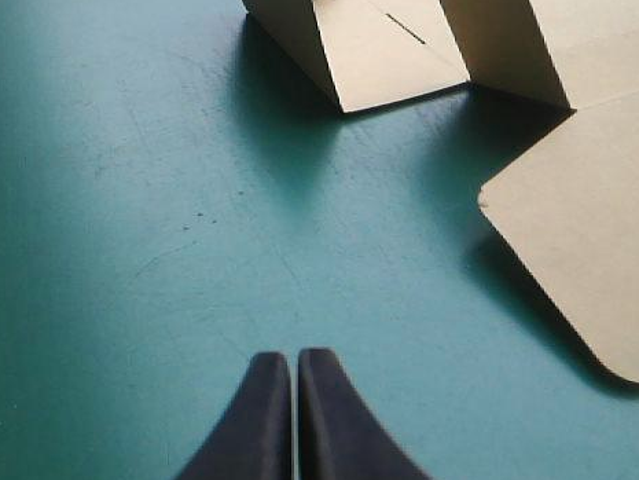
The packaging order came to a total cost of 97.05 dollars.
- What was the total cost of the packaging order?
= 97.05 dollars
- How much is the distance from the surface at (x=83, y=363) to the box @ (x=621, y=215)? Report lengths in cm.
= 31.2
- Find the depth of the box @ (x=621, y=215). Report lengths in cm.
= 41.1
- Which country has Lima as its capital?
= Peru
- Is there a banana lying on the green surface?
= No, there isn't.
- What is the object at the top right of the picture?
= An open cardboard box
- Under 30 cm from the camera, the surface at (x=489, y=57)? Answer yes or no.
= no
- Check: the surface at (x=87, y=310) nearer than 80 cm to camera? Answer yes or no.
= yes
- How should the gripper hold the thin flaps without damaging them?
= Grip gently so they don't crease.
